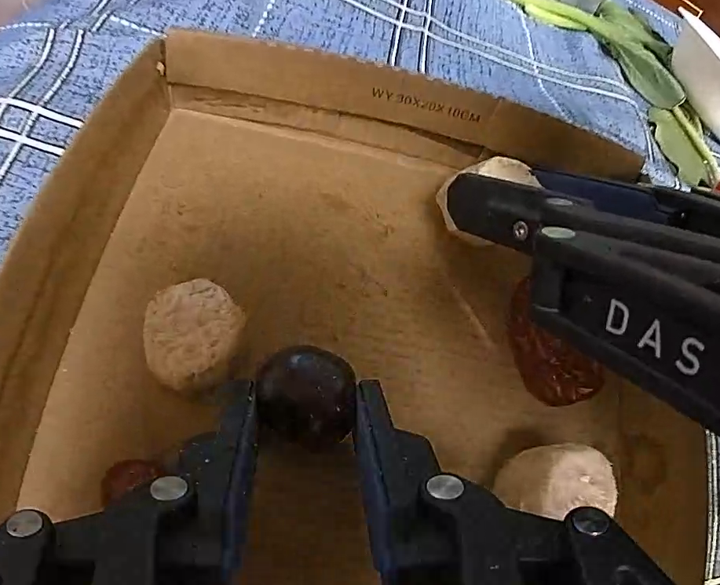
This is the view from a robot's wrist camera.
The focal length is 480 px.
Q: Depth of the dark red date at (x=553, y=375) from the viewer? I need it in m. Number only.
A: 0.14
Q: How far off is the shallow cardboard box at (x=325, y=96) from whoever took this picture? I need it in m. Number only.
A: 0.17
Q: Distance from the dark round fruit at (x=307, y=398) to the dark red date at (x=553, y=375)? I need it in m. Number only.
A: 0.08
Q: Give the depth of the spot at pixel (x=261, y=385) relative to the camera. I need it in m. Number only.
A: 0.11
